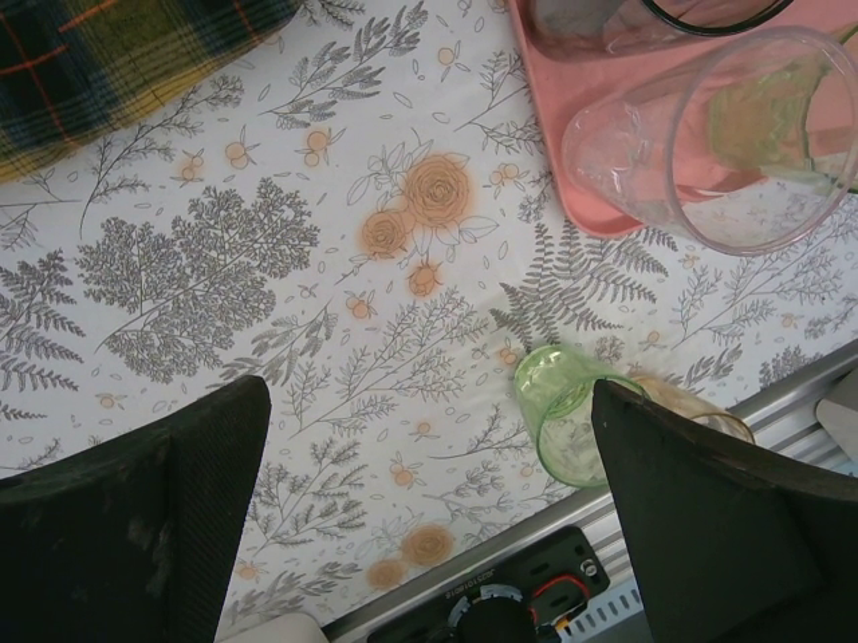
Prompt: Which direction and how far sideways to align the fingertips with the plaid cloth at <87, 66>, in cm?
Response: left by 17.1 centimetres

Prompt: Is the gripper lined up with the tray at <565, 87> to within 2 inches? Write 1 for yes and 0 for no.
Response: 0

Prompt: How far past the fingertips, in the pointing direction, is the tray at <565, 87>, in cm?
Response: 23.0 centimetres

